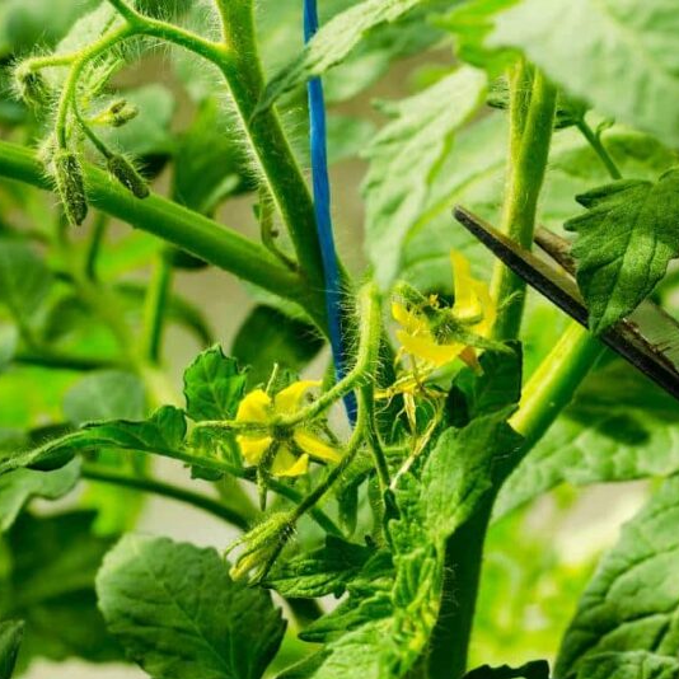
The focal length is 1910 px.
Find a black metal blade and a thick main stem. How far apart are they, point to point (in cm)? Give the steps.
Black metal blade: at (638, 340), depth ≈ 32.5 cm
Thick main stem: at (524, 192), depth ≈ 31.9 cm
Offset in the image plane ≈ 3.1 cm
Depth offset = 32.5 - 31.9 = 0.6 cm
Straight-line distance = √(offset in the image plane² + depth offset²) = √(3.1² + 0.6²) = 3.2 cm
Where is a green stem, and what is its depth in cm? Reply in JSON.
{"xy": [505, 327], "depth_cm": 32.8}
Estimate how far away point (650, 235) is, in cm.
28.9
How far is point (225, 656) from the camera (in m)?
0.339
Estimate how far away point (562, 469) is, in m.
0.392
